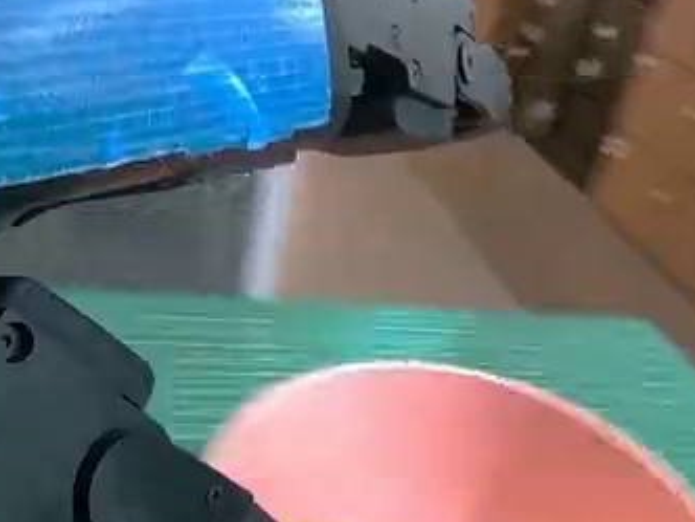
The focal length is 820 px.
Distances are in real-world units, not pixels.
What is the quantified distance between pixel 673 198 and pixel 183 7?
8.140 feet

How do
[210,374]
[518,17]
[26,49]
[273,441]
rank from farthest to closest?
[518,17] > [210,374] > [273,441] > [26,49]

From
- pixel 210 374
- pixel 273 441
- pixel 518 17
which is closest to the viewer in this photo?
pixel 273 441

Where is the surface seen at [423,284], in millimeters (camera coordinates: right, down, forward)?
(193, 59, 2080)

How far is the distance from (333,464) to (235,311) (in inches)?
8.44

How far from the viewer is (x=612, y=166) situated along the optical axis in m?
2.621

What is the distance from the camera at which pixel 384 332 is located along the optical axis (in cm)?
57.0

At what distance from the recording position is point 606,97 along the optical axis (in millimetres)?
2766

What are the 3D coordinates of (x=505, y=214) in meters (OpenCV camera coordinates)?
(0.492, -0.142, 2.570)

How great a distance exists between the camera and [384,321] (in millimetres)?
581

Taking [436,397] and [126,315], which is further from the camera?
[126,315]

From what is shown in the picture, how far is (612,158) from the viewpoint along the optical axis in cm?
262.4

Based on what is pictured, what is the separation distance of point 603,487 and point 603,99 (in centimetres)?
262.0

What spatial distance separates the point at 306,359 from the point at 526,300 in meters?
1.660

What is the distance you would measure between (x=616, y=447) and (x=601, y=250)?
222.1 cm

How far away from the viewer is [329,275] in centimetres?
201.7

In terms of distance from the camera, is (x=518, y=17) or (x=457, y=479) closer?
(x=457, y=479)

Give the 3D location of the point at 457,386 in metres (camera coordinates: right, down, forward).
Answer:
(0.049, 0.056, 0.368)

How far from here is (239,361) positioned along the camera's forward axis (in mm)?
507

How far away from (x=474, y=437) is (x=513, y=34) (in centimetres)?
315.8

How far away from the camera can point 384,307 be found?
1.963ft

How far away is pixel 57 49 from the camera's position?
6.2 centimetres
